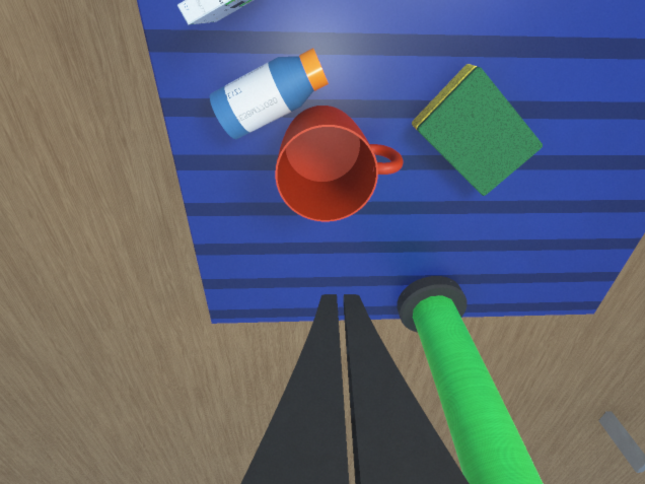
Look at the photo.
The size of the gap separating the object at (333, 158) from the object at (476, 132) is 2.7 centimeters.
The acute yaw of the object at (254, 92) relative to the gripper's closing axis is 26 deg.
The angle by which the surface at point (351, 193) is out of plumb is 2 deg.
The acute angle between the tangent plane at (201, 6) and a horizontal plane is 0 deg.
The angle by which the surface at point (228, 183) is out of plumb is 90 deg.
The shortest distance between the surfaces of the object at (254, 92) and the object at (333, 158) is 0.6 centimeters.
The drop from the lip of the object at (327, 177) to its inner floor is 7.5 centimeters.
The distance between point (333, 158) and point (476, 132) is 13.6 centimeters.
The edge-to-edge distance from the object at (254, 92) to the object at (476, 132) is 9.1 centimeters.
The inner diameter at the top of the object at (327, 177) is 8.0 centimeters.
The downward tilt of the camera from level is 56 deg.
